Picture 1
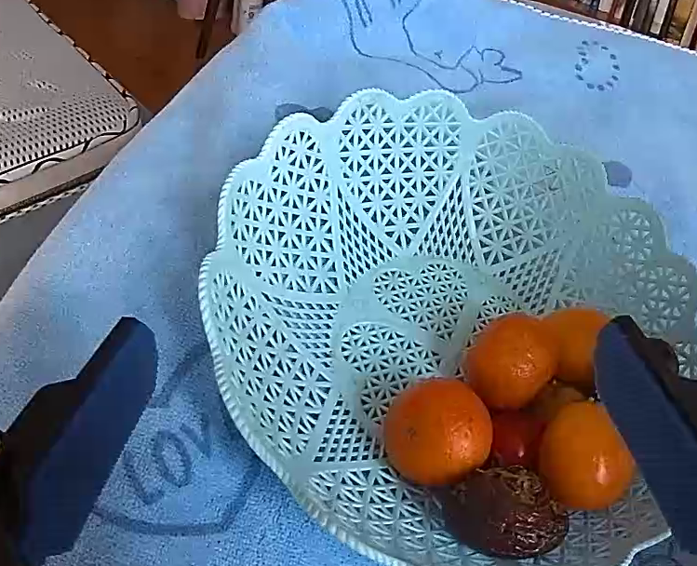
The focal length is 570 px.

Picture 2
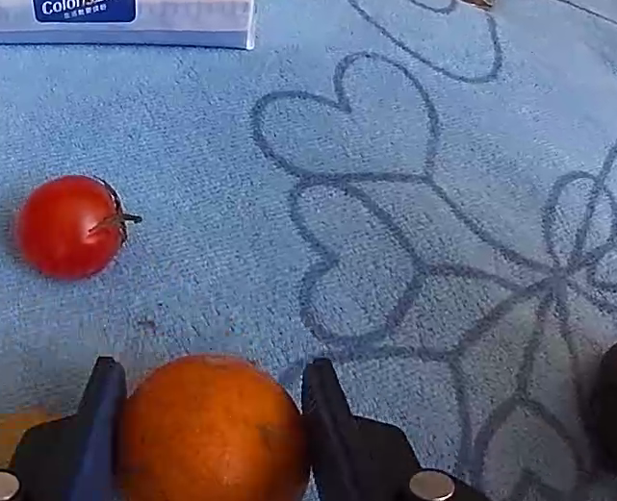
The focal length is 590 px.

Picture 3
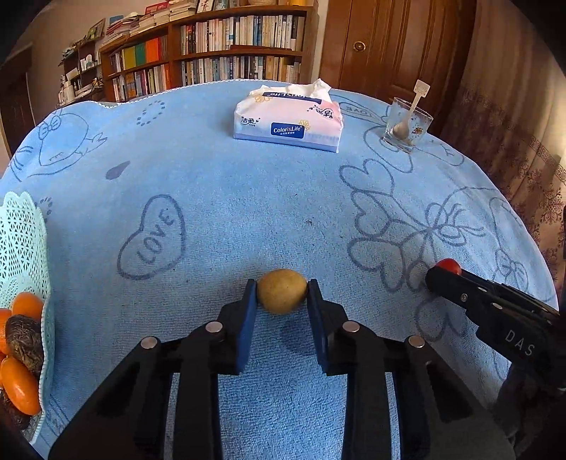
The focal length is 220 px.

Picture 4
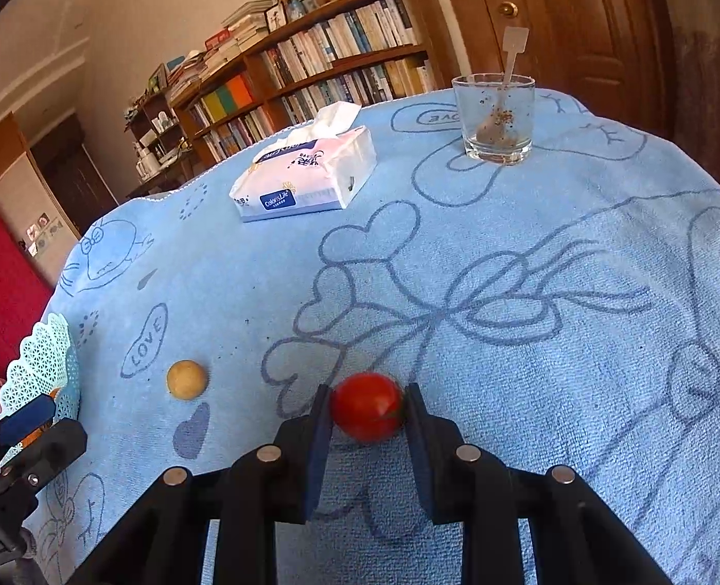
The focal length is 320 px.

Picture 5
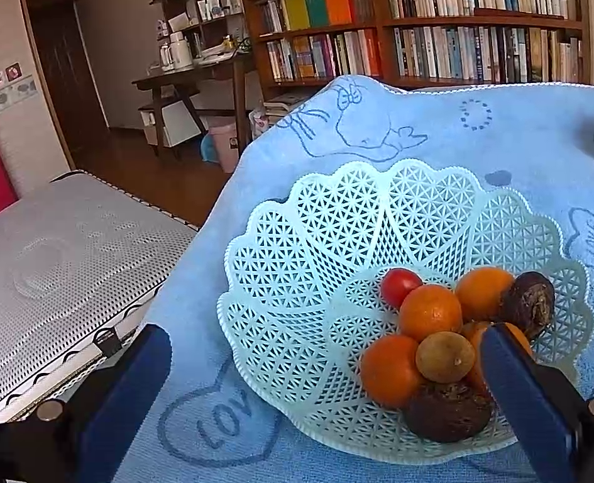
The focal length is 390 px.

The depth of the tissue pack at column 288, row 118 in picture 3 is 219 mm.
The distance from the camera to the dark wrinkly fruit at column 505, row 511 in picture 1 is 164 mm.
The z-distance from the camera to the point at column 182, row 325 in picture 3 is 111 mm.
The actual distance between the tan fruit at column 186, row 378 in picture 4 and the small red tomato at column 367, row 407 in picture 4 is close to 126 mm.
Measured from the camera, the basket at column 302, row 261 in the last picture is 265 mm away.
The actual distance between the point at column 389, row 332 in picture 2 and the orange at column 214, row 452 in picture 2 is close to 72 mm.
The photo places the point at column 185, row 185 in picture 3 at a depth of 184 mm.
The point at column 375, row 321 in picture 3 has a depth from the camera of 124 mm.
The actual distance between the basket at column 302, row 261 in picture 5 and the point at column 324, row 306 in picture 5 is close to 34 mm.
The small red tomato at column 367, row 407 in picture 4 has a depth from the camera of 102 mm.
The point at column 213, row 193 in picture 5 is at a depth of 2329 mm.
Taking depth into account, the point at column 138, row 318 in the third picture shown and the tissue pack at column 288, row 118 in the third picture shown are 233 mm apart.
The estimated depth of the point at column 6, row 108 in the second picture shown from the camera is 176 mm.
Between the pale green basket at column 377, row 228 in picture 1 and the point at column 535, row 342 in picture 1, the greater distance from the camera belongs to the pale green basket at column 377, row 228 in picture 1.
